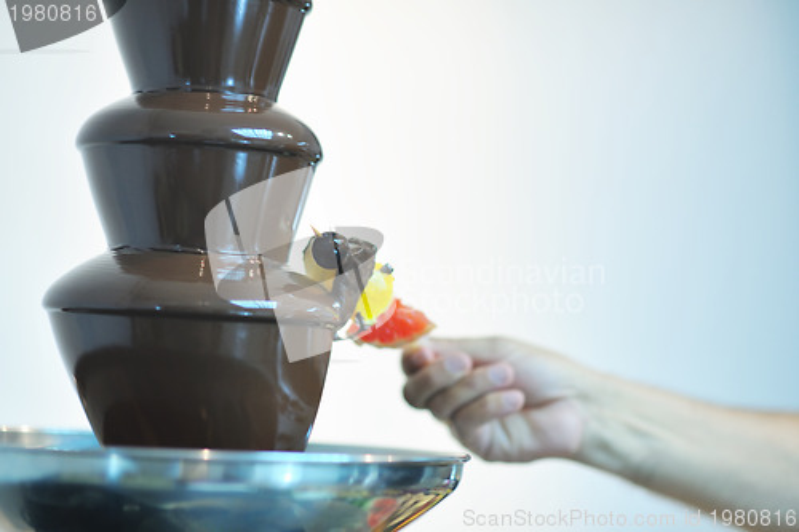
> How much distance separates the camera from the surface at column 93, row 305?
approximately 80.9cm
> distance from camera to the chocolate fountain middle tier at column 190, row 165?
approximately 84.2cm
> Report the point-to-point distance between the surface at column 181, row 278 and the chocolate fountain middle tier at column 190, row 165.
approximately 7.3cm
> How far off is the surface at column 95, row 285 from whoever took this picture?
approximately 81.4cm
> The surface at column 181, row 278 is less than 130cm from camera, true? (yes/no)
yes
